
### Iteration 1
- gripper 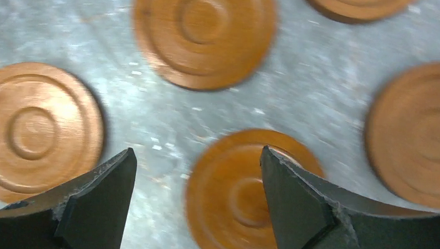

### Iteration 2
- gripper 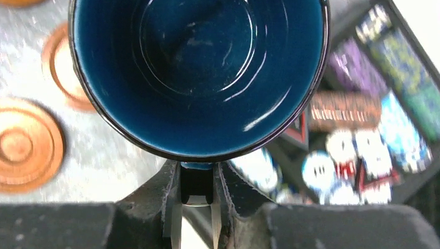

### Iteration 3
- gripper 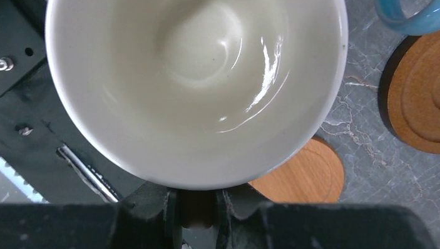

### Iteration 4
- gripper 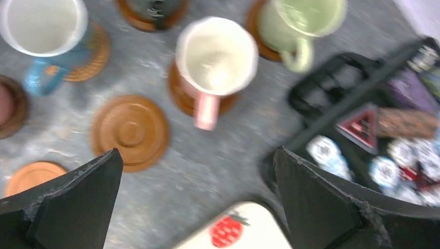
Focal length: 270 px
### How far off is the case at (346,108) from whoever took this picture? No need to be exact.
39 cm

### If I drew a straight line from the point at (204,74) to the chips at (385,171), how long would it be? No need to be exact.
29 cm

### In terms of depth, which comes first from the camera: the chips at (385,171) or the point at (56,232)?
The point at (56,232)

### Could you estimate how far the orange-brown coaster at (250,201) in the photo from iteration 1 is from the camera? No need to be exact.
21 cm

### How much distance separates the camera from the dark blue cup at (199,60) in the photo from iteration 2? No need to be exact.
13 cm

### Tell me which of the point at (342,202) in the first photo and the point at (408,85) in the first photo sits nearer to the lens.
The point at (342,202) in the first photo

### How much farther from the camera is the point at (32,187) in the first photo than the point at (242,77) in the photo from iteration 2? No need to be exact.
6 cm

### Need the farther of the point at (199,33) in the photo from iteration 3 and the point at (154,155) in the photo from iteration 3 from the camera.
The point at (199,33) in the photo from iteration 3

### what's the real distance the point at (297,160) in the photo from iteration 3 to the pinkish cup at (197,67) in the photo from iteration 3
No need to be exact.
14 cm

